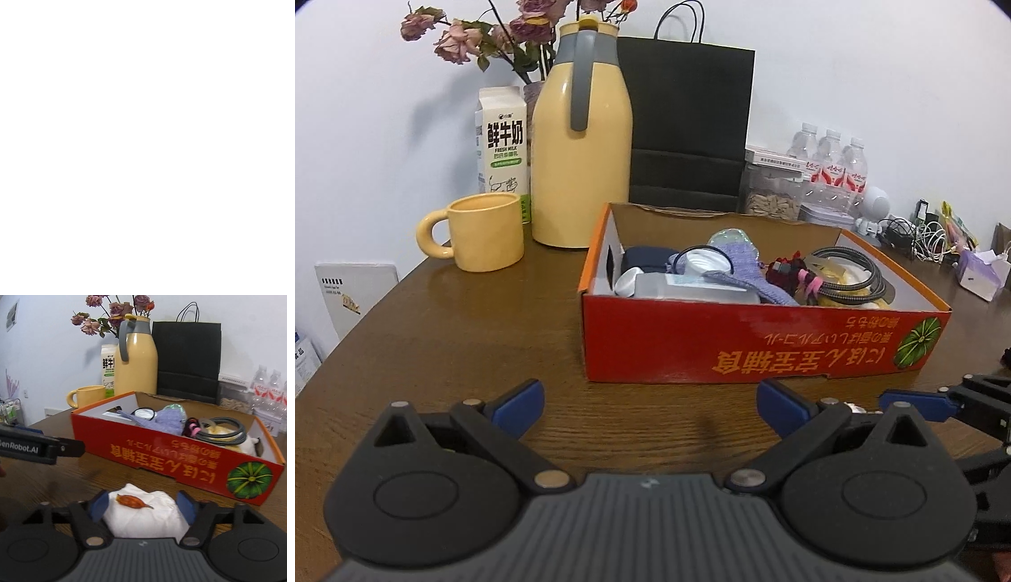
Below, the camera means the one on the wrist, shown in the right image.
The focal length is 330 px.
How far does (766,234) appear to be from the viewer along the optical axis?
41.4cm

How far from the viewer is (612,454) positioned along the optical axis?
17.7 cm

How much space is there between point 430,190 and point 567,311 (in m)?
0.592

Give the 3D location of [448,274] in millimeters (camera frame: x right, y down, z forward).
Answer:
(-246, -30, 352)

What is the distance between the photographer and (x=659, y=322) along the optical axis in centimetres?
19.9

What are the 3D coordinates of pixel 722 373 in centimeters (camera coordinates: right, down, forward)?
(5.0, 5.2, 22.5)

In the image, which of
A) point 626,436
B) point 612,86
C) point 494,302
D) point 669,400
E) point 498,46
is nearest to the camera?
point 626,436

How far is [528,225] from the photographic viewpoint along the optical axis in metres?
0.507

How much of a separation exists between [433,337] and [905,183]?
0.983 metres

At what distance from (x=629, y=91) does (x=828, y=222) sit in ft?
1.381

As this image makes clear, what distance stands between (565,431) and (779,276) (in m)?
0.238

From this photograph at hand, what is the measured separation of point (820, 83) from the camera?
532 millimetres

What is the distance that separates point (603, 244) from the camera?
0.942 feet

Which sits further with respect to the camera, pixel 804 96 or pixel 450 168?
pixel 450 168

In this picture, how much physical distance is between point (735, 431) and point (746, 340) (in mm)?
59

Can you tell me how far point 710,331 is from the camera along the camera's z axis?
0.204 meters

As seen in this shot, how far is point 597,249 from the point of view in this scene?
0.826 ft

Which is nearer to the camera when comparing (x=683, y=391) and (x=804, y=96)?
(x=683, y=391)

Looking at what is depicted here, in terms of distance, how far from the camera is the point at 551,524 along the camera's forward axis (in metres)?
0.045

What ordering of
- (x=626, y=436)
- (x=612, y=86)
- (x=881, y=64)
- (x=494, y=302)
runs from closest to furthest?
(x=626, y=436) → (x=494, y=302) → (x=612, y=86) → (x=881, y=64)

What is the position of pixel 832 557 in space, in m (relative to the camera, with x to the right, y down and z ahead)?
(0.029, 0.041, 0.035)

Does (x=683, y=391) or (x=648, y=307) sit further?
(x=683, y=391)

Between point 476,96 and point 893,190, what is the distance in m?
0.990
